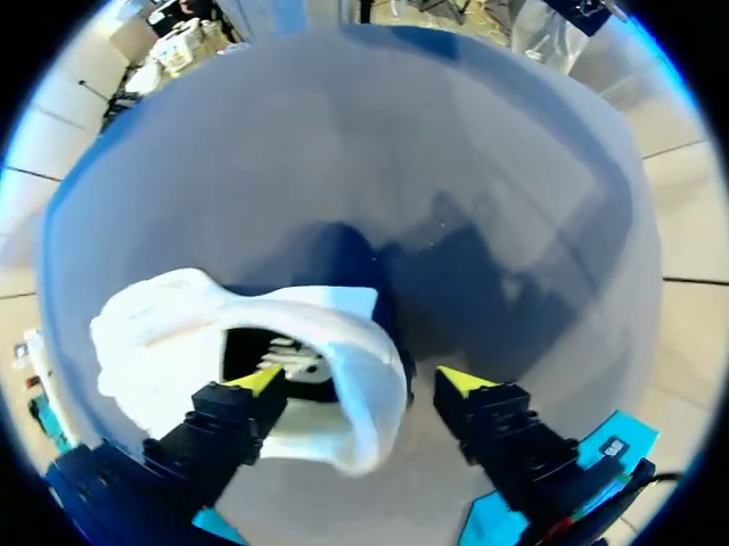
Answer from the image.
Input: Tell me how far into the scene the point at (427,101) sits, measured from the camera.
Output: 0.18 m or so.
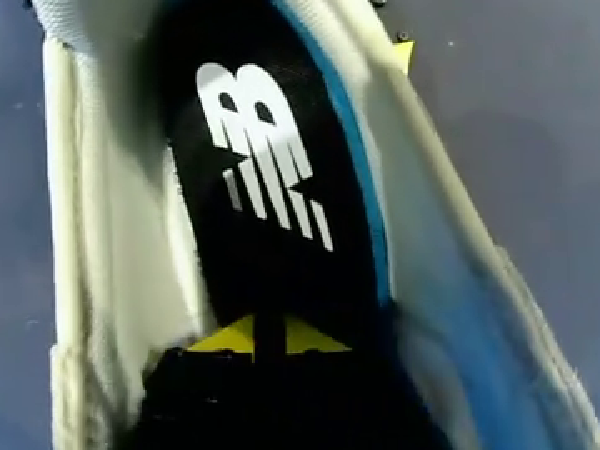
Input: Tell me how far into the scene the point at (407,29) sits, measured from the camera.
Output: 0.14 m or so.
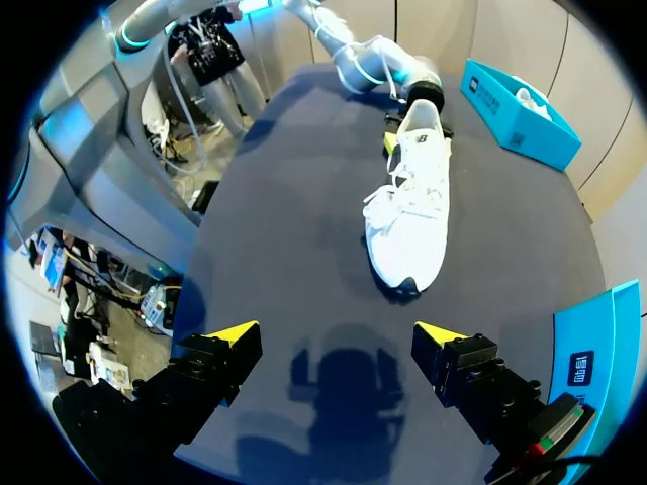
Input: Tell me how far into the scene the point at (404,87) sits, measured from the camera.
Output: 0.35 m or so.
